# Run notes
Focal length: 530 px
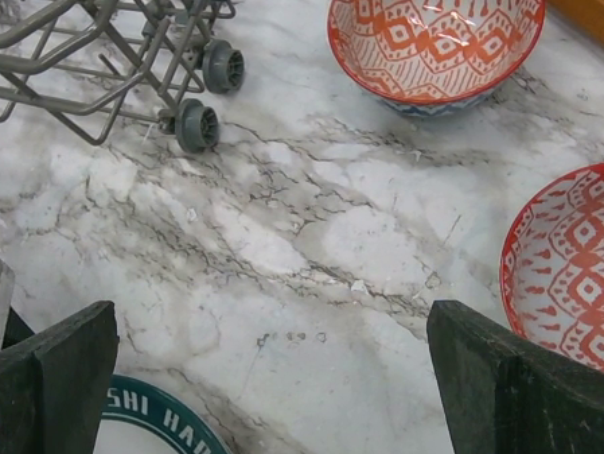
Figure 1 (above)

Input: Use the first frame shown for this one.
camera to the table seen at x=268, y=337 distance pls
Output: 317mm
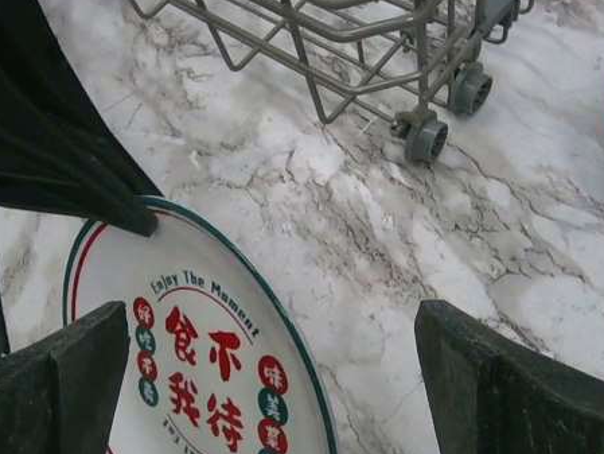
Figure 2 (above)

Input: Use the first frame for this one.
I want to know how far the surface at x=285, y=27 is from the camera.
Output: 391mm
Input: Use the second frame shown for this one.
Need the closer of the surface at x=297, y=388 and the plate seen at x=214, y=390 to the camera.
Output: The surface at x=297, y=388
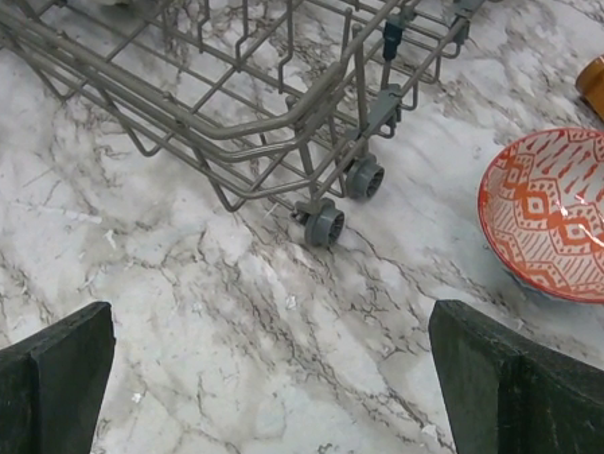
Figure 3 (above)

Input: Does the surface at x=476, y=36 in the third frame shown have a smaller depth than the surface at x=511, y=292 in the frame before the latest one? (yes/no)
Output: No
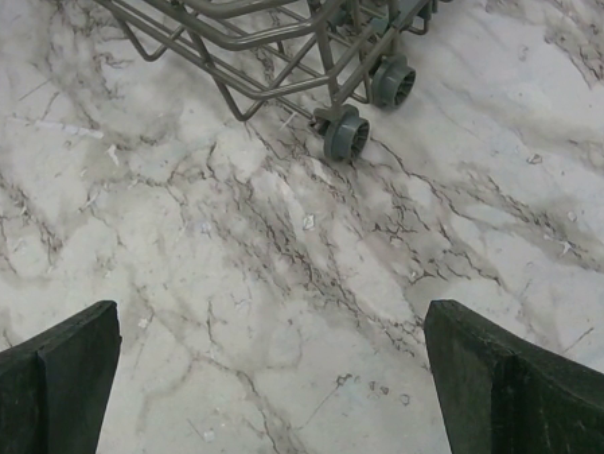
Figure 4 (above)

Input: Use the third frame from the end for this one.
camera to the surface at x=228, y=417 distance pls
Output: 261mm
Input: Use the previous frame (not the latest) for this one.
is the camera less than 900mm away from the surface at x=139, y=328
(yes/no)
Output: Yes
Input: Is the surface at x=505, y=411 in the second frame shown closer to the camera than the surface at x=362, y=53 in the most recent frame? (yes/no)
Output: Yes
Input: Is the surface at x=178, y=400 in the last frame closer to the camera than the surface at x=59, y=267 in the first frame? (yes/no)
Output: Yes
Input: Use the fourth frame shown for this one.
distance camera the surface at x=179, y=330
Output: 329mm
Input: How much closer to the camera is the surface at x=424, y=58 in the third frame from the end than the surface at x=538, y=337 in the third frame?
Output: 68mm
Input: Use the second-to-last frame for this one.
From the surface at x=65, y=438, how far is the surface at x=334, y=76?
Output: 198mm
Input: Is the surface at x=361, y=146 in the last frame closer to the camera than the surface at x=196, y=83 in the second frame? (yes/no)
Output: Yes
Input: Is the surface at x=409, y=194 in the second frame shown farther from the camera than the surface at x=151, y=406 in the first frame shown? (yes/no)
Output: Yes
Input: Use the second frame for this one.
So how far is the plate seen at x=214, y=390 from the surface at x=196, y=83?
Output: 269mm
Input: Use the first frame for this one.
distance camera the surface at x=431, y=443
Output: 278mm
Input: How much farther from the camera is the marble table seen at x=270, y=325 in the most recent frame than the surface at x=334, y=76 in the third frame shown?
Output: 63mm
